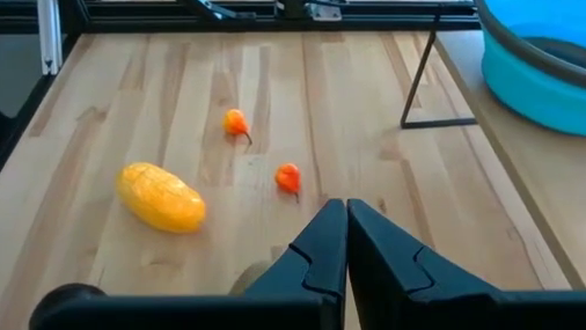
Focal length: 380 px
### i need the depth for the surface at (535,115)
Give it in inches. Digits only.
11

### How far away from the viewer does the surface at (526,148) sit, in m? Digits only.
0.29

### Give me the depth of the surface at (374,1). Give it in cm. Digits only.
69

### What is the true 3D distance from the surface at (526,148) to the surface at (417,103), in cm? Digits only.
26

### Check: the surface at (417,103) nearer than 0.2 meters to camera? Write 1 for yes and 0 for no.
0

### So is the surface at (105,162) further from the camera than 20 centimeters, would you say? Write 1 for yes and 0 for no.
1

